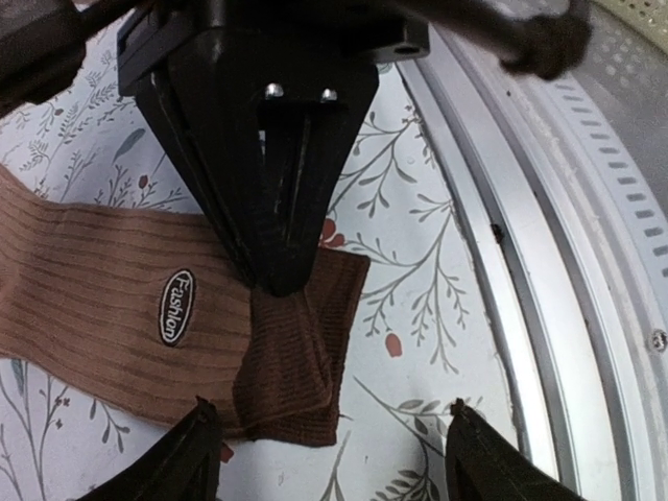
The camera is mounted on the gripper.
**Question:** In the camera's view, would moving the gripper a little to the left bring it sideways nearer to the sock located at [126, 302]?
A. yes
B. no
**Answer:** A. yes

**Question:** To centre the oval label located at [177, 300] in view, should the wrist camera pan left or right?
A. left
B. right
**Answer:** A. left

